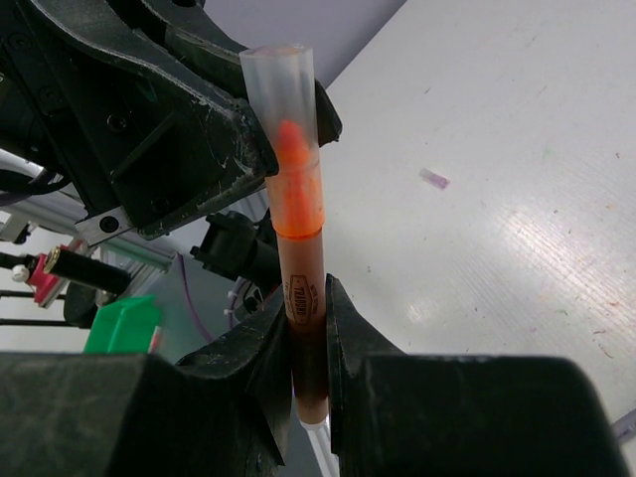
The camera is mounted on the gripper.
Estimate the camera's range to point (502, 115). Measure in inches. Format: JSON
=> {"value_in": 18.7}
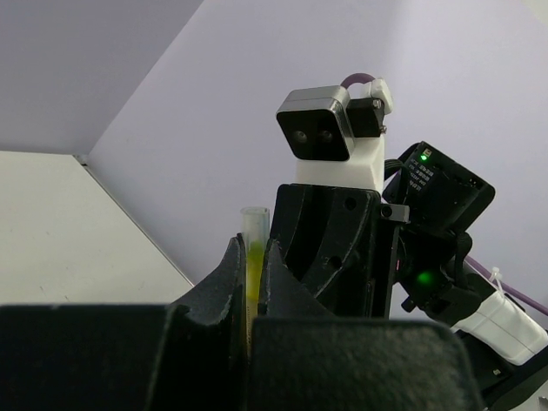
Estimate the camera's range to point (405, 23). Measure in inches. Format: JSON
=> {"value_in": 26.2}
